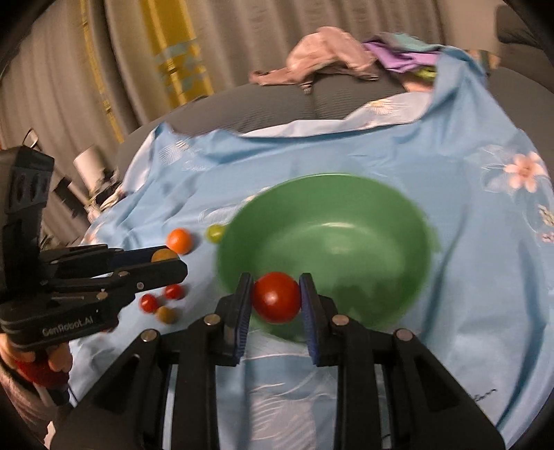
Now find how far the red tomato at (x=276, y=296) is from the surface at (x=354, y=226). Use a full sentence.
As the crow flies, the surface at (x=354, y=226) to the red tomato at (x=276, y=296) is 19.5 centimeters.

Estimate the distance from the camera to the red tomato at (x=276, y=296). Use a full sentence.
Looking through the camera, the red tomato at (x=276, y=296) is about 10.7 centimeters away.

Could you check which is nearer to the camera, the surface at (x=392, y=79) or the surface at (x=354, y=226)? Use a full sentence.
Between the surface at (x=392, y=79) and the surface at (x=354, y=226), the one more in the foreground is the surface at (x=354, y=226).

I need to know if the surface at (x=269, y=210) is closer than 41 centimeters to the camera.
yes

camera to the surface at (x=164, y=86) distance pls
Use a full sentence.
The depth of the surface at (x=164, y=86) is 81.9 centimeters.

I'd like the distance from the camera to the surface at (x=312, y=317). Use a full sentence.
The depth of the surface at (x=312, y=317) is 8.4 centimeters.

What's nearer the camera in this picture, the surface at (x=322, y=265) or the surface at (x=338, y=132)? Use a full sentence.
The nearer to the camera, of the surface at (x=322, y=265) and the surface at (x=338, y=132), is the surface at (x=322, y=265).

